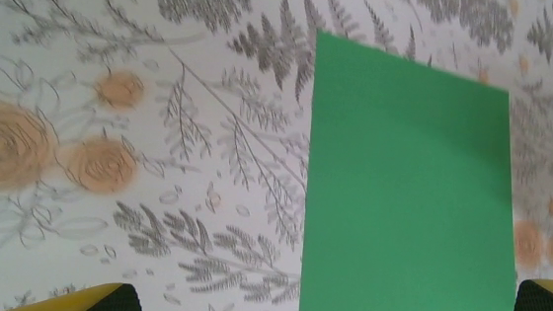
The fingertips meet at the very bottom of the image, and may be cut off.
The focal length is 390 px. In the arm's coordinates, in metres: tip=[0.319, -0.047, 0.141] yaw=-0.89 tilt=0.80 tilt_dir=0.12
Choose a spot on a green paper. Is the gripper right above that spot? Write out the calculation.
Green paper: pixel (409, 231)
Going straight down, the gripper lands at: (210, 266)
Error right in the picture ≈ 0.135 m
Error up in the picture ≈ 0.017 m
Picture right, in the arm's axes = (cos(yaw), sin(yaw)) = (cos(-0.89), sin(-0.89)) = (0.629, -0.777)
Picture up, in the arm's axes = (-sin(yaw), cos(yaw)) = (0.777, 0.629)
Move = error right × picture right + error up × picture up = 0.135 × (0.629, -0.777) + 0.017 × (0.777, 0.629) = (0.098, -0.094) m
Target = tip + move = (0.319, -0.047) + (0.098, -0.094) = (0.417, -0.141) m
Distance to move = √(0.098² + (-0.094)²) = 0.136 m
Lined up (within 0.02 m)? 0.136 ≥ 0.02, so no
